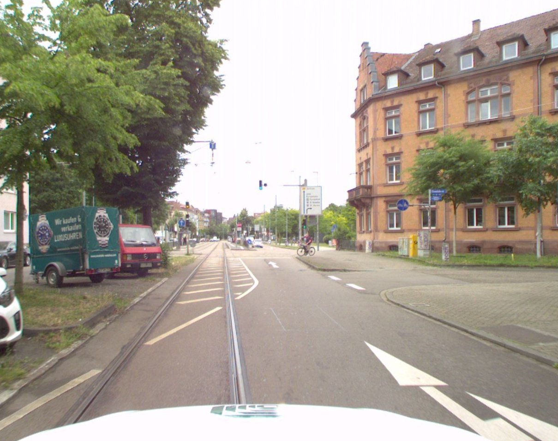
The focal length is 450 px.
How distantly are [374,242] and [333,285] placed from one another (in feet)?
79.2

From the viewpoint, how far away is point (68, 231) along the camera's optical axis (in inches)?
494

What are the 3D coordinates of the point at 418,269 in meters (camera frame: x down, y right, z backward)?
(2.15, 6.04, -20.37)

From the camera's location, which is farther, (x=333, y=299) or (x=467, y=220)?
(x=467, y=220)

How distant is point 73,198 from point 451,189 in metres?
48.7

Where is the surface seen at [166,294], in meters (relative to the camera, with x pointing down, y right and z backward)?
(1.96, -3.06, -11.64)

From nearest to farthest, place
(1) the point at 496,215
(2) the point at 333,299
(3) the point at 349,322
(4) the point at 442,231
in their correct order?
(3) the point at 349,322 < (2) the point at 333,299 < (1) the point at 496,215 < (4) the point at 442,231

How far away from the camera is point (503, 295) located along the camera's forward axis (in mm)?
11460

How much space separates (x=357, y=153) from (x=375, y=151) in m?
4.72

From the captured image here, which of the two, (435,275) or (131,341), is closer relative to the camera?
(131,341)

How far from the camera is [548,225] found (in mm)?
30276

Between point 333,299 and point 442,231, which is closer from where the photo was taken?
point 333,299

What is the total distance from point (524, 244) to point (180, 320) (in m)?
28.9

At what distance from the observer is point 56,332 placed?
6356 millimetres

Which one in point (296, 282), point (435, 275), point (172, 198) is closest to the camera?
point (296, 282)

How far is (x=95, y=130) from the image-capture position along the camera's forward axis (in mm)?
9452

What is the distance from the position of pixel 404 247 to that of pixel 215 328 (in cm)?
2137

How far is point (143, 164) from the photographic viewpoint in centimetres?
1725

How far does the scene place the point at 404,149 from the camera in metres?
36.2

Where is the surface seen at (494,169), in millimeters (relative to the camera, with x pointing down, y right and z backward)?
(-2370, 10130, -22519)

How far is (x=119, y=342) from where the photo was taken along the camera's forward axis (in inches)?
253

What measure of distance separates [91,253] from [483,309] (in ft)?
32.8

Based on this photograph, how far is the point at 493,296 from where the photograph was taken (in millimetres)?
11181
